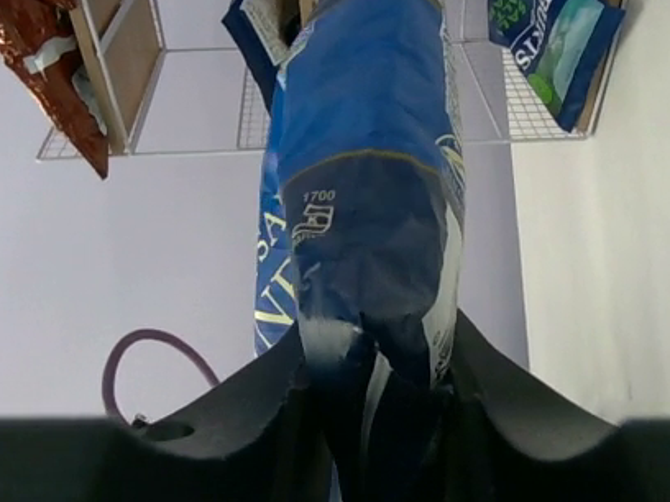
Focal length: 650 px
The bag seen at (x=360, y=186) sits 4.1 in from the camera.
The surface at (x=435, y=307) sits 3.9 in from the camera.
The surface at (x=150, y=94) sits 24.4 in from the camera.
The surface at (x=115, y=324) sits 33.2 in from the camera.
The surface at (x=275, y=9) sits 19.0 in from the camera.
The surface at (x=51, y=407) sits 33.2 in from the camera.
